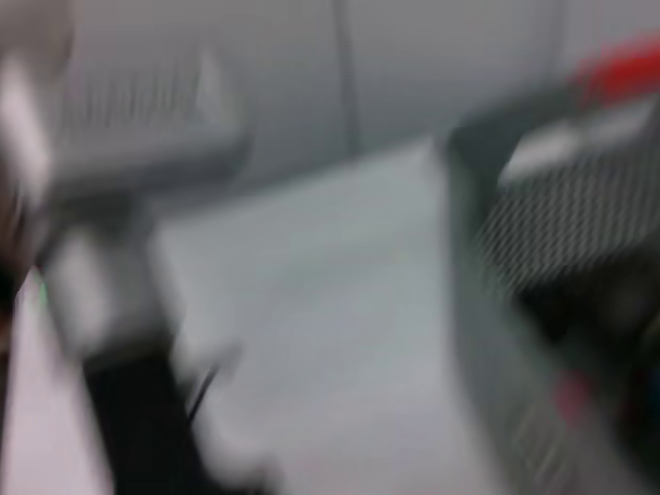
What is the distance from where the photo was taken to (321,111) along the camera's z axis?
31.67 inches

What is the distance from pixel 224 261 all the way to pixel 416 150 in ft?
0.993

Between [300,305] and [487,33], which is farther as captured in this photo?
[487,33]

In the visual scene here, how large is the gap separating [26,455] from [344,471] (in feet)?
0.873

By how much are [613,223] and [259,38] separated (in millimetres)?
426

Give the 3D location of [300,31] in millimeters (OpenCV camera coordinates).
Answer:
(-33, -243, 740)

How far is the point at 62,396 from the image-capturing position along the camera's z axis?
584 mm

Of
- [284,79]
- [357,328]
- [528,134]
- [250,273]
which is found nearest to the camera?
[528,134]

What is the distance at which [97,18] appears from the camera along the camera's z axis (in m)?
0.674

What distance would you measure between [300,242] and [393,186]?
132 mm

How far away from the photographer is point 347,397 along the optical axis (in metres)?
0.538

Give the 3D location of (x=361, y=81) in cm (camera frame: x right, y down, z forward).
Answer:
(3.9, -20.1, 79.3)

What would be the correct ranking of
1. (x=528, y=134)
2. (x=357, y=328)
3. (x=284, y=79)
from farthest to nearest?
(x=284, y=79), (x=357, y=328), (x=528, y=134)

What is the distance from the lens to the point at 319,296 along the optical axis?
0.629 meters

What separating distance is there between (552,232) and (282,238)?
0.298 m

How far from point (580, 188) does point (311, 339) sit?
0.855 feet

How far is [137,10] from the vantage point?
0.677 metres

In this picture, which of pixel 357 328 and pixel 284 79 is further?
pixel 284 79

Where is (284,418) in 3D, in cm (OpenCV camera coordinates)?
(-3.7, 14.0, 53.2)

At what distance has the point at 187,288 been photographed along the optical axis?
0.665m

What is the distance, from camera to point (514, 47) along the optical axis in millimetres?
793

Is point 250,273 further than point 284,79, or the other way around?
point 284,79

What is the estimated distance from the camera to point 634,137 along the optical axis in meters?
0.468
